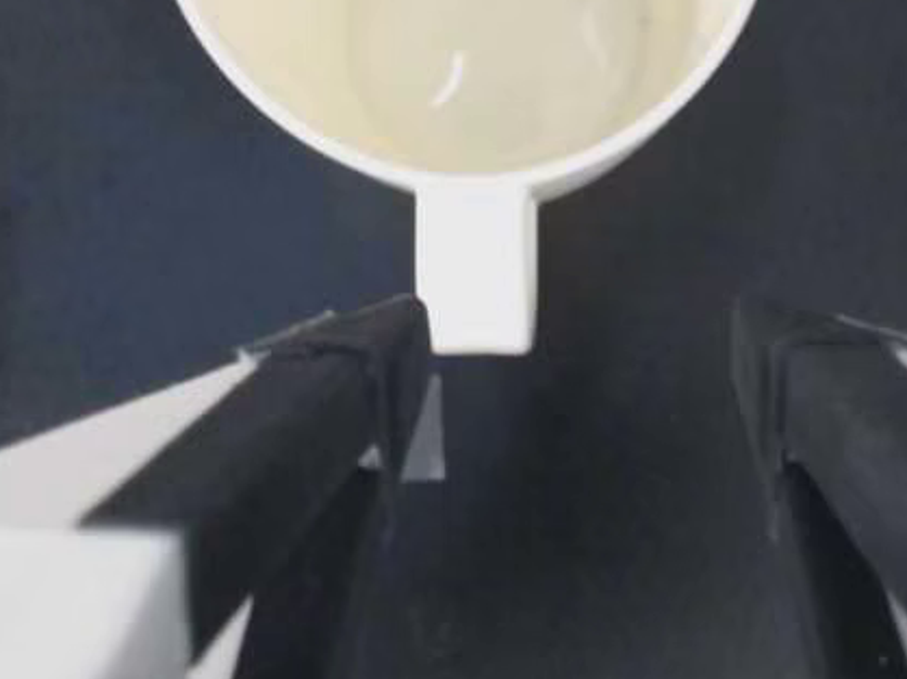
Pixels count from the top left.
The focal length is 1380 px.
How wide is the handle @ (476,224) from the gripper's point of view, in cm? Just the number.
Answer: 1.6
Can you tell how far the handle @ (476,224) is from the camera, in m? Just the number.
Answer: 0.189
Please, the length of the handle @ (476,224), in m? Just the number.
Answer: 0.024
